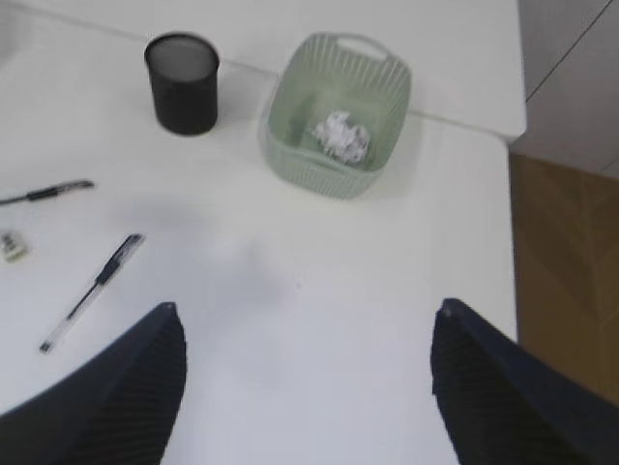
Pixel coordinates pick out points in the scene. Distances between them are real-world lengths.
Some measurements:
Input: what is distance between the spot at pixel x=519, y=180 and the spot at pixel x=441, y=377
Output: 166.8 centimetres
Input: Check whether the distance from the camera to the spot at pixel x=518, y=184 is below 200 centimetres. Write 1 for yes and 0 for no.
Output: 1
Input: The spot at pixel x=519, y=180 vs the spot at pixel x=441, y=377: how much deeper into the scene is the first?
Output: 151.6 centimetres
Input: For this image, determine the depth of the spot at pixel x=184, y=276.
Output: 52.9 centimetres
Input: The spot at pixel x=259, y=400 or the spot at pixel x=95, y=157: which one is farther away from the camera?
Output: The spot at pixel x=95, y=157
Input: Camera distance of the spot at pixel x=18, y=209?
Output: 53.3 centimetres
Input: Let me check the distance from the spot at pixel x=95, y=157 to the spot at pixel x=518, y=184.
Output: 142.0 centimetres
